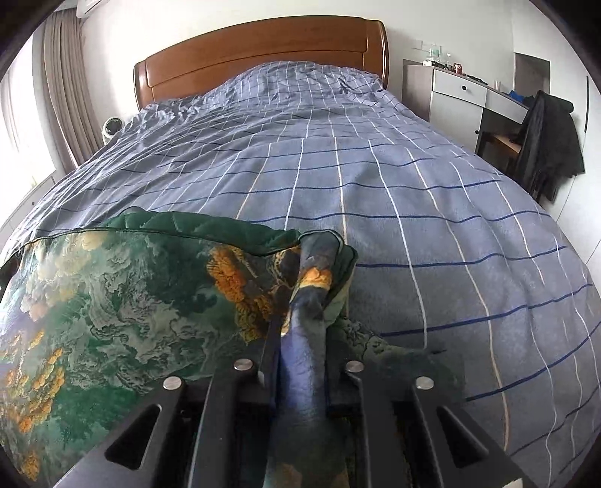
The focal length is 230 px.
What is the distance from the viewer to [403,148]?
285mm

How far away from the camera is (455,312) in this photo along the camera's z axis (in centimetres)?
11.8

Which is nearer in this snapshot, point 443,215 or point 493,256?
point 493,256

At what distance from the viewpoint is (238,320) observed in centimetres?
11.1

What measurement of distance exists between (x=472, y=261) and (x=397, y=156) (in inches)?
7.12

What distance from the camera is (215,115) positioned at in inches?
30.53

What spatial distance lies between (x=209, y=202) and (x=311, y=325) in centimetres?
19.5

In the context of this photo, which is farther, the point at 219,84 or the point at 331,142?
the point at 219,84

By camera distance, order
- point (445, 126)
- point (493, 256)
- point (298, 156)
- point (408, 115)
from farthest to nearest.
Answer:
point (445, 126) → point (408, 115) → point (298, 156) → point (493, 256)

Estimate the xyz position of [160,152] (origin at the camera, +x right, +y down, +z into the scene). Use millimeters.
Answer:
(-293, -229, 397)

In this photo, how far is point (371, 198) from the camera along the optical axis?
208 millimetres

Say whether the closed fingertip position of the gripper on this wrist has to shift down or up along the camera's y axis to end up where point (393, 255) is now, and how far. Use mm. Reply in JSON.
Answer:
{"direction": "up", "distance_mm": 39}

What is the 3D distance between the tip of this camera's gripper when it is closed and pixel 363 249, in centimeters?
7.3

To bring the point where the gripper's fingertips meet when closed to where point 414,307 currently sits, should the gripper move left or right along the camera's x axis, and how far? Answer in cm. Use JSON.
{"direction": "right", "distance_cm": 7.1}

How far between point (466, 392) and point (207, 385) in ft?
0.410

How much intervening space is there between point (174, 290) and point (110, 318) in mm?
42

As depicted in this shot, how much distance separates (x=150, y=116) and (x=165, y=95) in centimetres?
41.7

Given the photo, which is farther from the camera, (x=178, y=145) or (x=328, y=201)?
(x=178, y=145)

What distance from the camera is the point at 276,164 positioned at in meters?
0.279

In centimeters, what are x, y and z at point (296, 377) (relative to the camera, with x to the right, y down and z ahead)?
(0.0, 4.1, 7.2)

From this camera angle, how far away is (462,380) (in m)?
0.088

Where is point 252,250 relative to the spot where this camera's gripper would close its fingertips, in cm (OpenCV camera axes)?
(-2.6, -4.1, 0.3)

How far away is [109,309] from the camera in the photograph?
0.089 metres

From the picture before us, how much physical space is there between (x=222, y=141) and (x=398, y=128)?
1.201 ft

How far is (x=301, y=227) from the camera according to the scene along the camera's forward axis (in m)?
0.185

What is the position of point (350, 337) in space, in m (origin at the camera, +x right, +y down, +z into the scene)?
(0.028, 0.041, 0.114)

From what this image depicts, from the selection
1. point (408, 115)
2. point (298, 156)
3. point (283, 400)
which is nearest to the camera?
point (283, 400)
